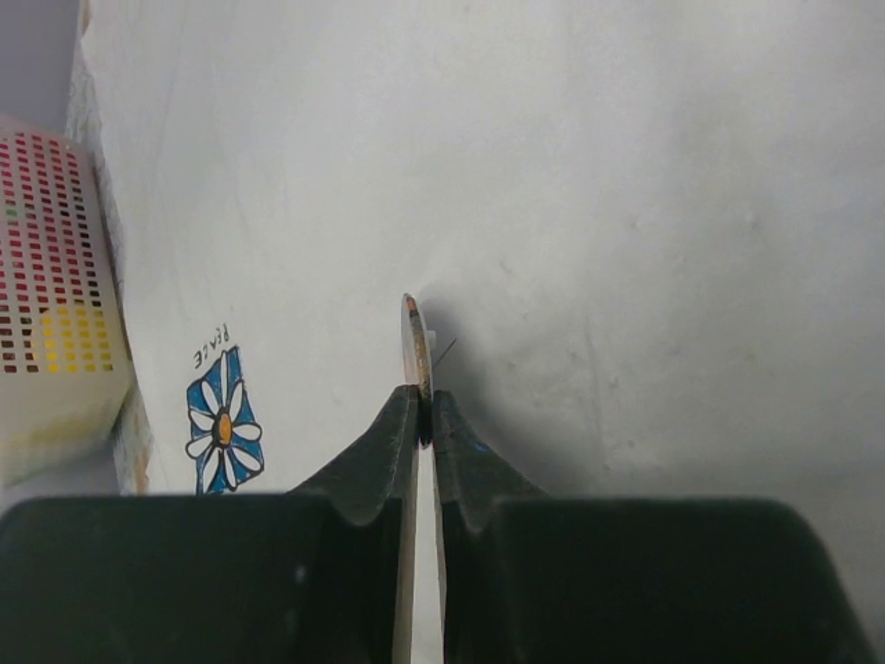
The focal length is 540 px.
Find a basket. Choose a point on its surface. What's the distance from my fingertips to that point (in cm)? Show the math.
Where the fingertips would meet: at (426, 402), depth ≈ 14.9 cm
Basket: at (65, 367), depth ≈ 43.7 cm
Forward = object depth - fingertip depth = 43.7 - 14.9 = 28.8 cm
Right of the fingertips ≈ -29.7 cm
Down from the fingertips ≈ 0.7 cm
Straight-line distance = √(forward² + right² + down²) = √(28.8² + (-29.7)² + 0.7²) = 41.4 cm
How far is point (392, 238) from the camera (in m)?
0.17
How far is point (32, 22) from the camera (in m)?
0.58
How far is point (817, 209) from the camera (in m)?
0.09
